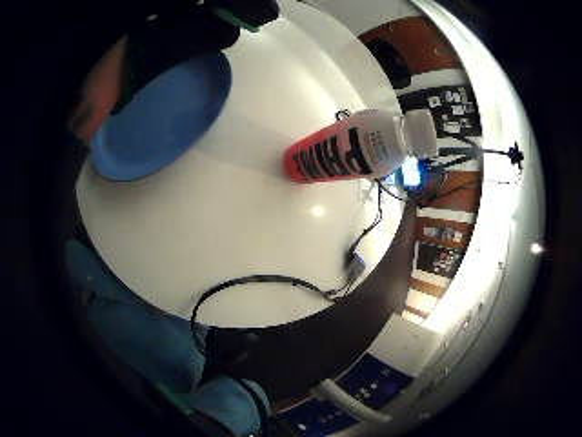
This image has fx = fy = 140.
**depth from camera for pixel 190,130
Use a full sentence.**
Pixel 190,130 lies at roughly 4.7 inches from the camera.

**Which sits in front relative to the camera, pixel 341,115 or pixel 188,137? Use a full sentence.**
Of the two, pixel 341,115 and pixel 188,137, the one nearest the camera is pixel 188,137.

**Depth to pixel 197,179, please. Use a full sentence.**
Pixel 197,179 has a depth from the camera of 5.6 inches.

